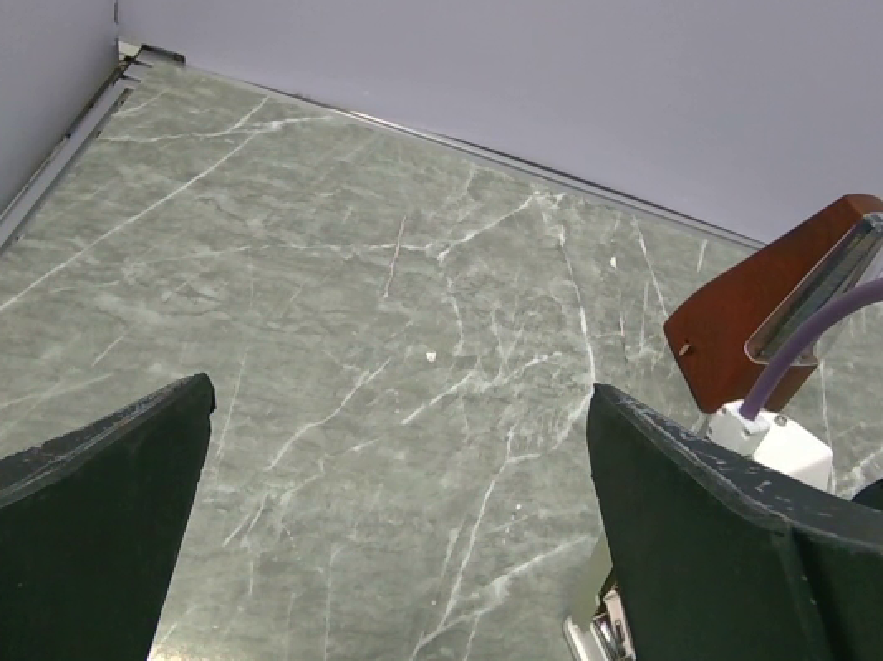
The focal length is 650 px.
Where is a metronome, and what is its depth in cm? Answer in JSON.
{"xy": [774, 305], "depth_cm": 51.5}
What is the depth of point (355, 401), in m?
0.48
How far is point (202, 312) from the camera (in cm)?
48.8
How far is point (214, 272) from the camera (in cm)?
51.4
